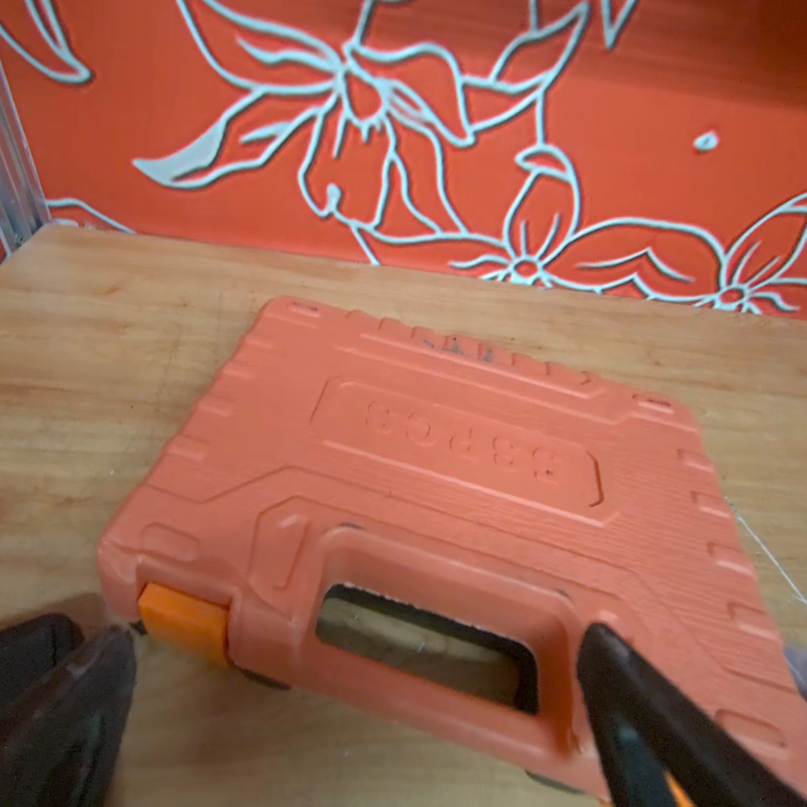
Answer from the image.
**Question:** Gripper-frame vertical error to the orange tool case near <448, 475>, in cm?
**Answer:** You'd move 3.8 cm down.

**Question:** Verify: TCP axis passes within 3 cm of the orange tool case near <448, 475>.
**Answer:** No

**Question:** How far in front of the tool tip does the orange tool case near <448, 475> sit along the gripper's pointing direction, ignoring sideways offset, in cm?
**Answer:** Something like 10.7 cm.

